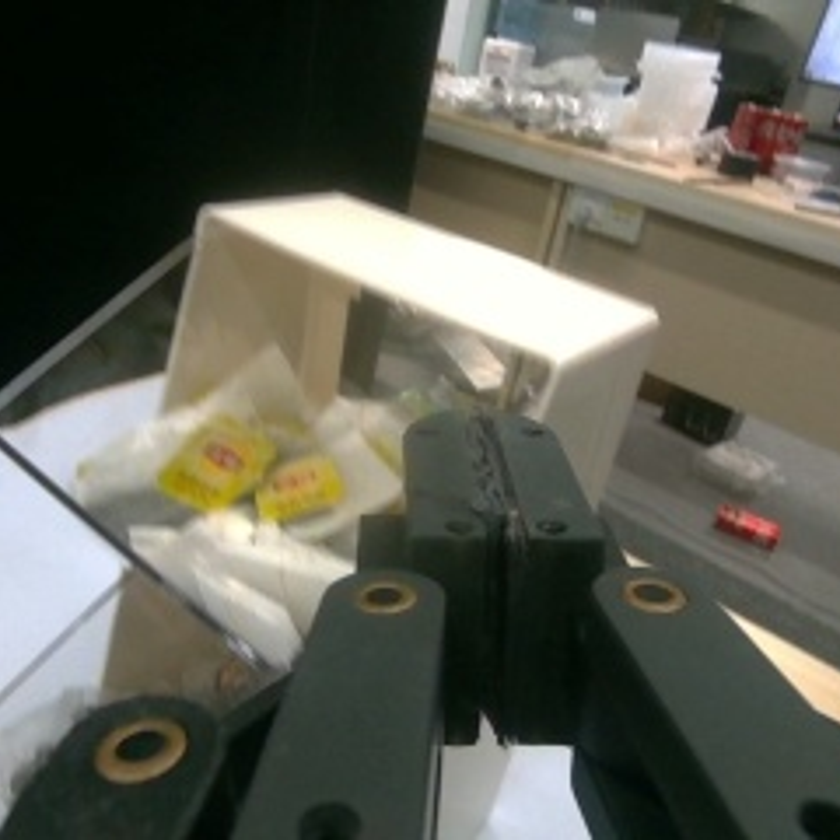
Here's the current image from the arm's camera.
The real-world width of the yellow packet at pixel (253,474) is close to 31 millimeters.
